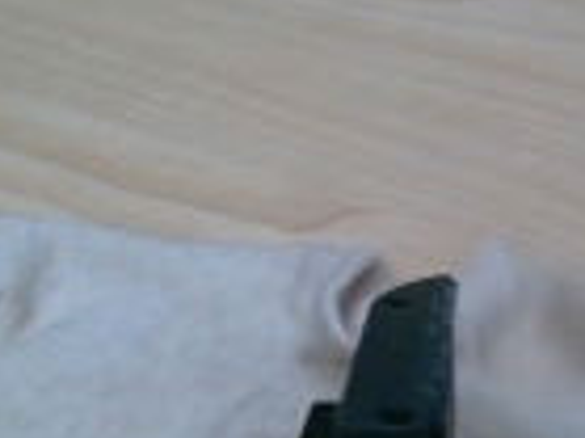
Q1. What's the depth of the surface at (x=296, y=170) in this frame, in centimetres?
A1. The depth is 22.5 centimetres.

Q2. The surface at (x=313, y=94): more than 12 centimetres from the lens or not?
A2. Yes

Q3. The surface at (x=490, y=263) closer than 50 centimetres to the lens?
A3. Yes

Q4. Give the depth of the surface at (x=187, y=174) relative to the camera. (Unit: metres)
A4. Approximately 0.230 metres.

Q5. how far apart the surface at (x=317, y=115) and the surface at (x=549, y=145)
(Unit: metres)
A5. About 0.059 metres, straight-line.

